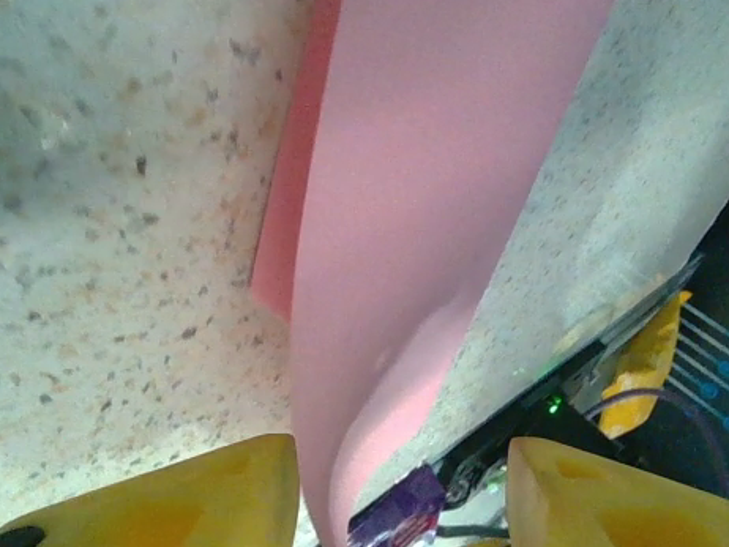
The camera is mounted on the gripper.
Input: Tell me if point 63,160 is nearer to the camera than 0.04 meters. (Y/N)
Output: N
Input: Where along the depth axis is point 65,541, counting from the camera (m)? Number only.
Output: 0.065
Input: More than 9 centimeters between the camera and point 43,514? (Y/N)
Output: N
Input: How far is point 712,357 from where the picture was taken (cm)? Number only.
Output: 65.9
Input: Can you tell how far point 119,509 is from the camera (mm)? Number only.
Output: 73
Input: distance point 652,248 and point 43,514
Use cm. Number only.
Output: 44.1
